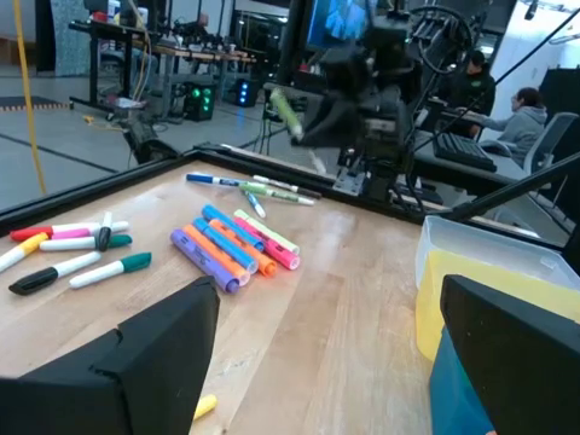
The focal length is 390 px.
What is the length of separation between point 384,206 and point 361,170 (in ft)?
0.573

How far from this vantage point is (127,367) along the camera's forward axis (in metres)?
0.061

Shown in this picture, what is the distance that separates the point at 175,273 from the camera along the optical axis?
41.8cm

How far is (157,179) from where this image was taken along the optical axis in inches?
25.64

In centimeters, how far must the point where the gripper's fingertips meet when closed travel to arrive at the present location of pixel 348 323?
31.1

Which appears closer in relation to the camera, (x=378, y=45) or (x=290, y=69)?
(x=378, y=45)

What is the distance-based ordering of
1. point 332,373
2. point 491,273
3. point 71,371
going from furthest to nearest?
point 491,273 > point 332,373 > point 71,371

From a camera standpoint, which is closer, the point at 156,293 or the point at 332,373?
the point at 332,373

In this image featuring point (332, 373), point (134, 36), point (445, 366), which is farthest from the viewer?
point (134, 36)

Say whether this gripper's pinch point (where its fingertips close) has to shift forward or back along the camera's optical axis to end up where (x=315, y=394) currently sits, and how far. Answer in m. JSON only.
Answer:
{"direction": "forward", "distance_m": 0.199}

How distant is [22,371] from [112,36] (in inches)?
176.91

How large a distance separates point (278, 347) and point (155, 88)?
474.1cm

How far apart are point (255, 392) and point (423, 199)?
666mm

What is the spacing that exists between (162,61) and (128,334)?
16.241ft

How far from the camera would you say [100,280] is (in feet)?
1.250

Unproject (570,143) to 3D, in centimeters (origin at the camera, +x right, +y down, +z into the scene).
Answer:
(263.9, -69.8, 363.9)

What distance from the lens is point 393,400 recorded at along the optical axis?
1.043 ft

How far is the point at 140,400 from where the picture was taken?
0.213 feet

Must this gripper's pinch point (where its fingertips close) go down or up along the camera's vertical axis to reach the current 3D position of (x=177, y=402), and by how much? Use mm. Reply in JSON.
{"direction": "down", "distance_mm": 18}

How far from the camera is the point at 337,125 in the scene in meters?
0.481

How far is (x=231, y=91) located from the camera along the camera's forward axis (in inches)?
217.92

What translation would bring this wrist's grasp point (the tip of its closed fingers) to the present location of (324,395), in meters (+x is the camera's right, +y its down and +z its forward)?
(0.017, 0.122, 0.199)

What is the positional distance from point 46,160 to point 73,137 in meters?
0.651

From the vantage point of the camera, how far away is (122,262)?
0.395 m

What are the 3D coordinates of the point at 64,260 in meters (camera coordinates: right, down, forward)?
(-0.228, 0.043, 0.393)

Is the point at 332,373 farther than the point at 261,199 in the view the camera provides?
No

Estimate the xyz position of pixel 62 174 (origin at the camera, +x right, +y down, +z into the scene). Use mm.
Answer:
(-1557, -293, 2660)
